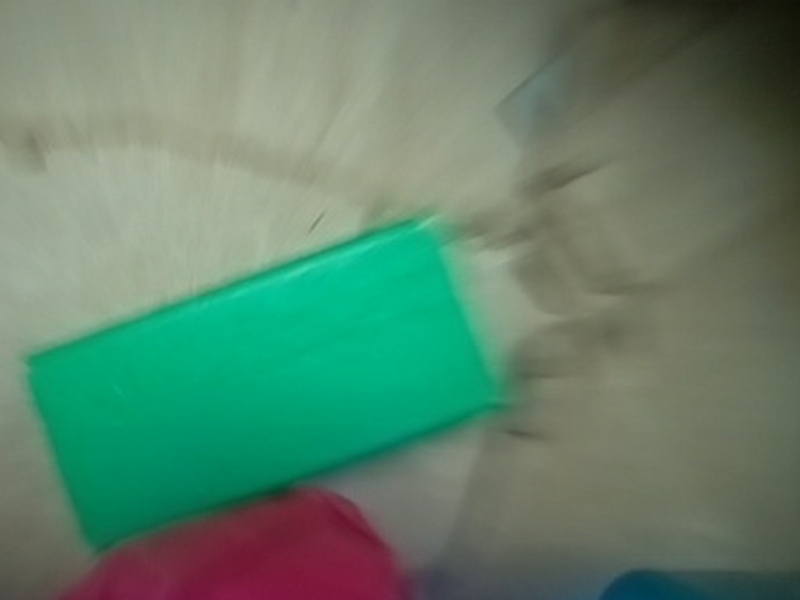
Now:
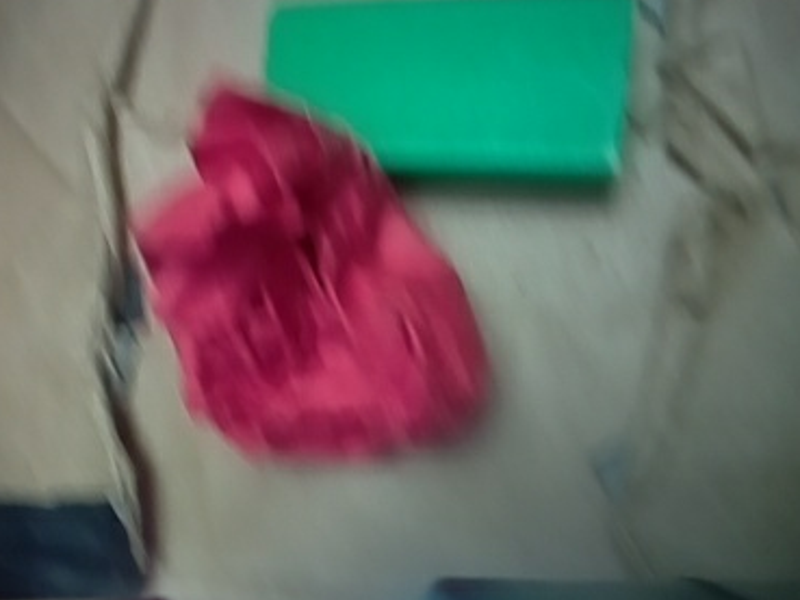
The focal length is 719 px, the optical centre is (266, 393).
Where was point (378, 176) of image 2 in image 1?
moved
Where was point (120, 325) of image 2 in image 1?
out of view
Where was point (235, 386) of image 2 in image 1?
moved
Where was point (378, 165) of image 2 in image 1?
moved
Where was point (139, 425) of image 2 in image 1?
out of view
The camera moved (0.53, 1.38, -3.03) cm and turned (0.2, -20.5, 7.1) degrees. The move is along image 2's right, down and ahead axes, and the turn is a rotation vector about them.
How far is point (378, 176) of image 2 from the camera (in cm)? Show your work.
In image 1: it moved, so can't triangulate
Estimated depth ≈ 12.1 cm
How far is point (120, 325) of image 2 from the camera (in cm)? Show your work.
In image 1: out of view, so can't triangulate
Estimated depth ≈ 15.3 cm
